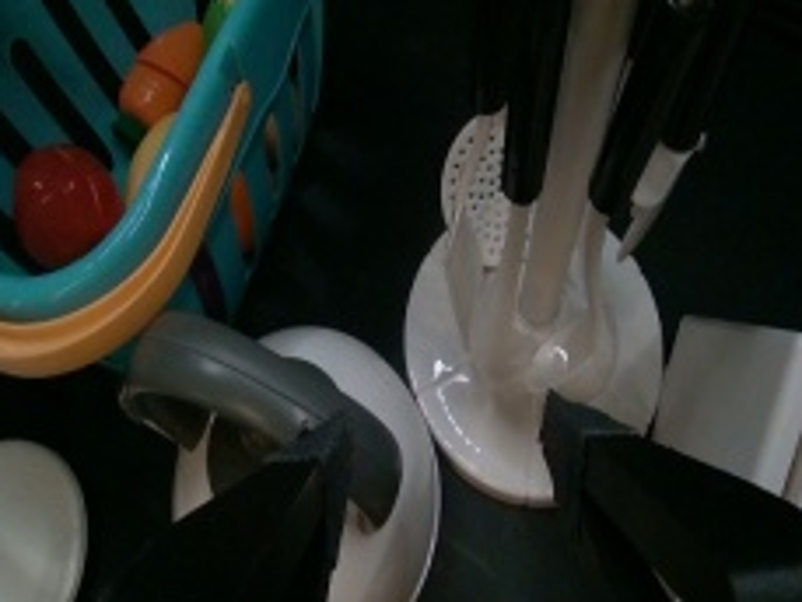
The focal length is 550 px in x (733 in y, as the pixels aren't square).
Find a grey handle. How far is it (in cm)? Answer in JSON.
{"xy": [183, 369], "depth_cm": 17.1}
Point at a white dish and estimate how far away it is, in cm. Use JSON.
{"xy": [29, 523], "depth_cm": 27.9}
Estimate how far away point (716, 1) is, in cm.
13.9
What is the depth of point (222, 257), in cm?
26.4
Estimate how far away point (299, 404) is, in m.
0.170
